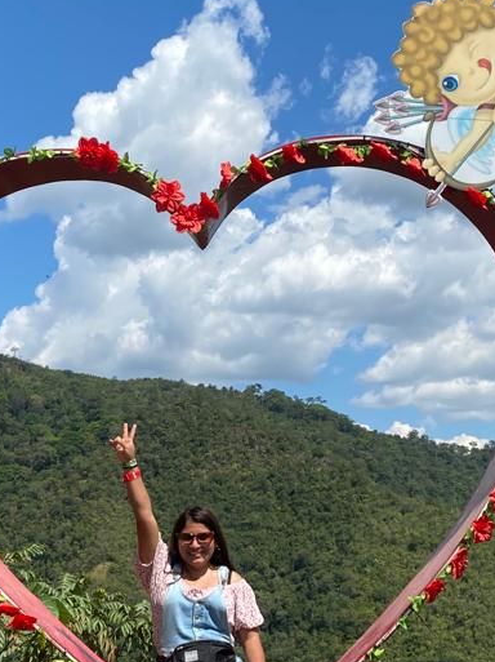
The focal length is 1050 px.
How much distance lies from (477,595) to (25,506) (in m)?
17.2

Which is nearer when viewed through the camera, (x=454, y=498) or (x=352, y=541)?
(x=352, y=541)

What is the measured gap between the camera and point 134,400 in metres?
53.5

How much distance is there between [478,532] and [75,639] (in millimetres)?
1311

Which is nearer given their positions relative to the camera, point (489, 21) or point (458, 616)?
point (489, 21)

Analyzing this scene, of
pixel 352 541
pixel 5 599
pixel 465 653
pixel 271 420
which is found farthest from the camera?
pixel 271 420

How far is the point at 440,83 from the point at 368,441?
5573 centimetres

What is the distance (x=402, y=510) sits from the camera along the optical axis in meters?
41.2

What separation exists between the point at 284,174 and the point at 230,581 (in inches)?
50.9

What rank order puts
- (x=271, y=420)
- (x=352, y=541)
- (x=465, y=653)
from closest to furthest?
(x=465, y=653), (x=352, y=541), (x=271, y=420)

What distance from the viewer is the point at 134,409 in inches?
2025

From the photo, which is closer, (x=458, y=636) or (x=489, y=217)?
(x=489, y=217)

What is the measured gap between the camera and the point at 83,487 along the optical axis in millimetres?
40850

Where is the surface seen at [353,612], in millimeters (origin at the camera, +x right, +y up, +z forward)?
(3378, -8865, 32514)

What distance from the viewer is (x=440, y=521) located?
40592 millimetres

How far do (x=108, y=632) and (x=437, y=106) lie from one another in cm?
1051

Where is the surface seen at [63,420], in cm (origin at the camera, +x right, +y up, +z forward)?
(-895, -433, 5072)

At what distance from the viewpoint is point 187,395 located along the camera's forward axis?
174ft

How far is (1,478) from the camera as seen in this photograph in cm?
4305

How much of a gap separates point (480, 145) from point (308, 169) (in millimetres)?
540

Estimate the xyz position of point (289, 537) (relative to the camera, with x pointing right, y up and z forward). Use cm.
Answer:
(160, -780, 3923)

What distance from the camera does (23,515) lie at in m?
38.9

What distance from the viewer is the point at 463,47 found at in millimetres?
3147
